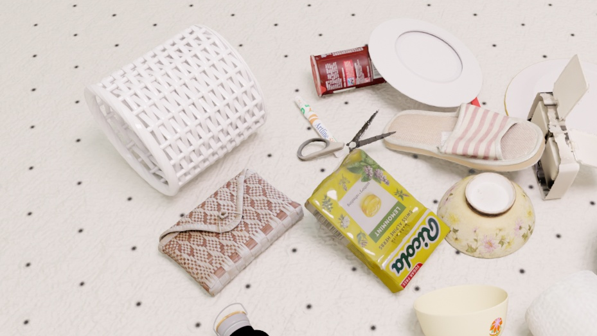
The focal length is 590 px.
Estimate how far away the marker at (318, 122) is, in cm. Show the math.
Edge pixels: (295, 96), (331, 143)
Real size parallel to the image plane ≈ 9.7 cm
Apparent size = √((331 − 295)² + (143 − 96)²) = 59 px
Distance from the camera = focal length × real size ÷ apparent size = 590 × 9.7 ÷ 59 = 97.0 cm
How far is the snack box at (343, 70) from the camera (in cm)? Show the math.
Edge pixels: (313, 80), (375, 67)
Real size parallel to the image plane ≈ 10.8 cm
Apparent size = √((375 − 313)² + (80 − 67)²) = 63 px
Distance from the camera = focal length × real size ÷ apparent size = 590 × 10.8 ÷ 63 = 101.1 cm
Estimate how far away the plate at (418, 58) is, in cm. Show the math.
Edge pixels: (370, 35), (480, 90)
Real size parallel to the image plane ≈ 20.8 cm
Apparent size = √((480 − 370)² + (90 − 35)²) = 123 px
Distance from the camera = focal length × real size ÷ apparent size = 590 × 20.8 ÷ 123 = 99.8 cm
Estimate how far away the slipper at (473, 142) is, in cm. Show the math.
Edge pixels: (392, 118), (542, 154)
Real size parallel to the image plane ≈ 23.4 cm
Apparent size = √((542 − 392)² + (154 − 118)²) = 154 px
Distance from the camera = focal length × real size ÷ apparent size = 590 × 23.4 ÷ 154 = 89.6 cm
